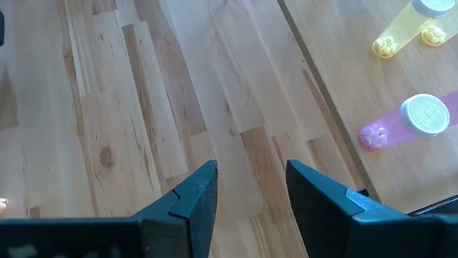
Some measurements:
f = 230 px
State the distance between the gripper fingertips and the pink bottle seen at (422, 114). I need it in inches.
4.4in
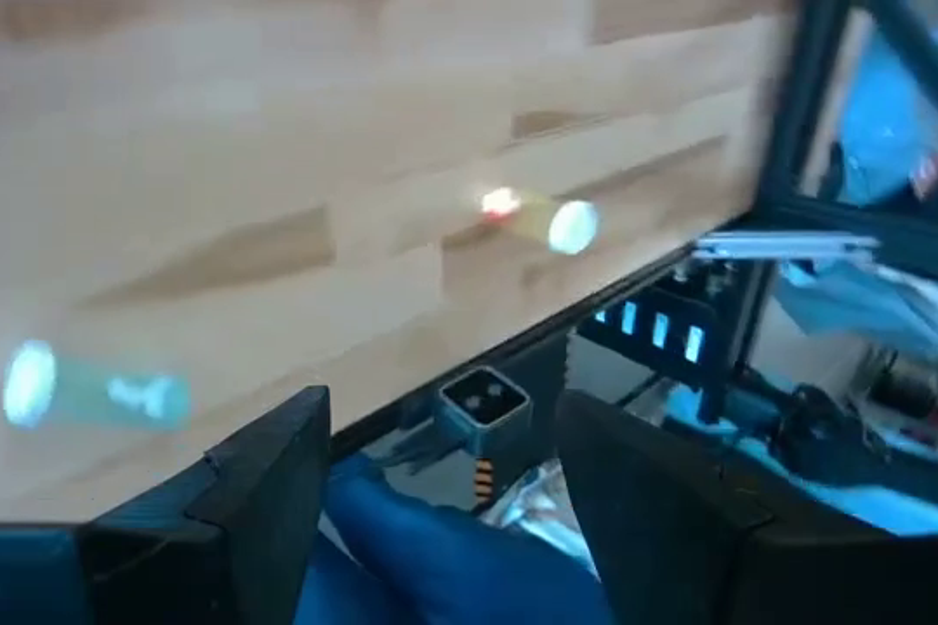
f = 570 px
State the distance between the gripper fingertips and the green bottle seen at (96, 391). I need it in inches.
7.0in
